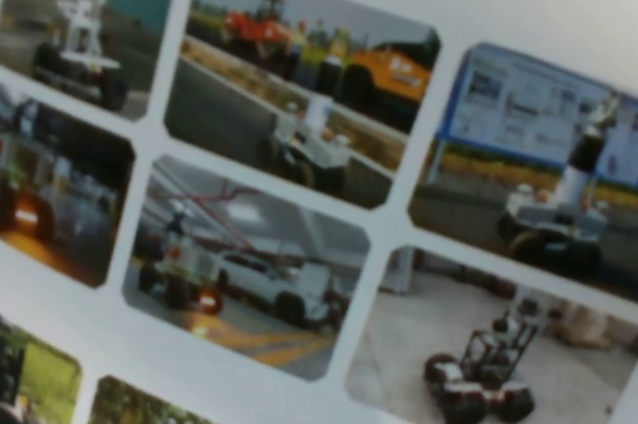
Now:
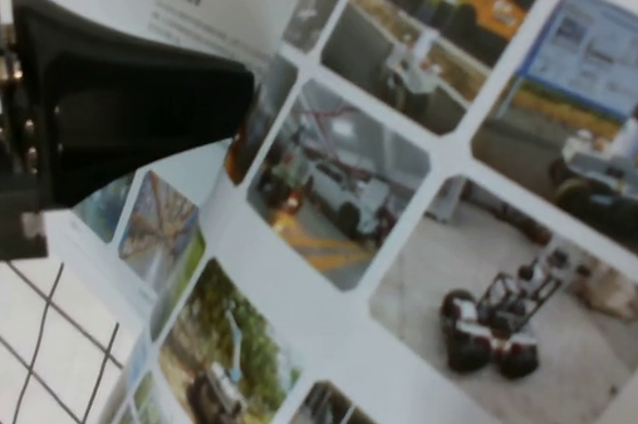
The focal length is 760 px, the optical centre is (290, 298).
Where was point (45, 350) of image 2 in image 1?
out of view
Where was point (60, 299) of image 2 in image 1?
out of view
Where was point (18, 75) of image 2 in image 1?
out of view
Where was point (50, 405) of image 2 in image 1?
out of view
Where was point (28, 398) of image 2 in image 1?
out of view
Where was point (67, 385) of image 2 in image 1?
out of view
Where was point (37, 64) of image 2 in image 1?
out of view
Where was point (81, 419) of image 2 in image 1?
out of view
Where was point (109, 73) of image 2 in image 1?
out of view
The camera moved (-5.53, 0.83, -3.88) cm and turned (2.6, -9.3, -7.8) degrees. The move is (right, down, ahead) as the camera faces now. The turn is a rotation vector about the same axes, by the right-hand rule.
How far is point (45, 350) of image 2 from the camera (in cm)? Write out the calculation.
In image 1: out of view, so can't triangulate
Estimated depth: about 37.0 cm
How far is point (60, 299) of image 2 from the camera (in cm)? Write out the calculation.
In image 1: out of view, so can't triangulate
Estimated depth: about 35.9 cm
